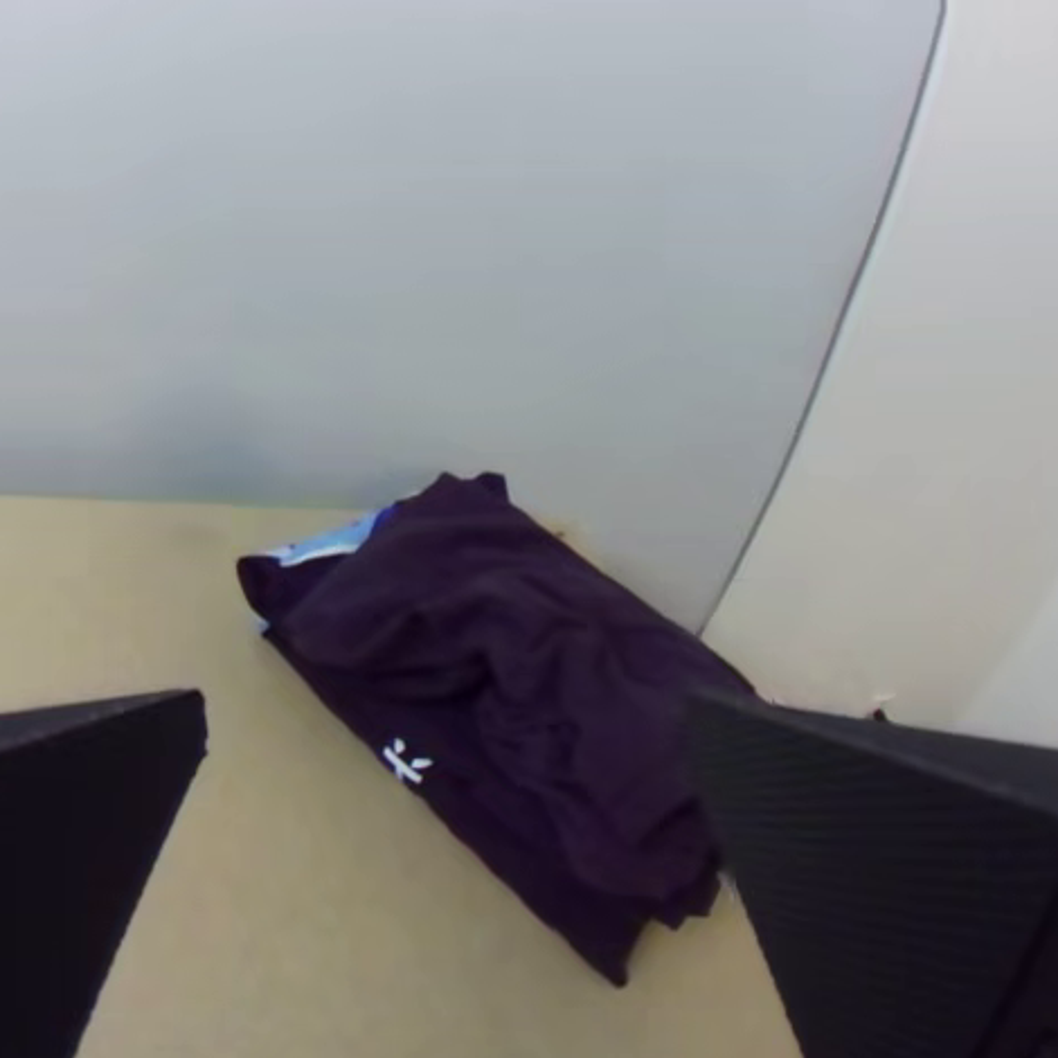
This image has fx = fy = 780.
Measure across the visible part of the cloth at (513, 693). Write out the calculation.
True size ≈ 15.7 cm
Opposite edges: (417, 793), (617, 586)
Size in the image = sqrt((617 - 417)^2 + (793 - 586)^2) = 288 px
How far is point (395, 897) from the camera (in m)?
0.341
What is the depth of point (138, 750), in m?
0.085
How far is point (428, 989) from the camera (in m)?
0.304
